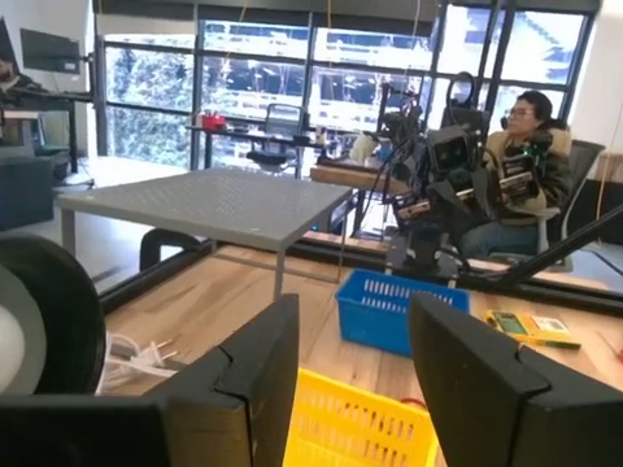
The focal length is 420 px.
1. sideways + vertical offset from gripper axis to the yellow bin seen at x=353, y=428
15 millimetres right, 193 millimetres down
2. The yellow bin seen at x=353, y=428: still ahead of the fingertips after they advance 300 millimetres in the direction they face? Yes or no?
No
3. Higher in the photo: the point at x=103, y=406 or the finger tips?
The finger tips
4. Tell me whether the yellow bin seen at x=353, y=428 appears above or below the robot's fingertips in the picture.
Below
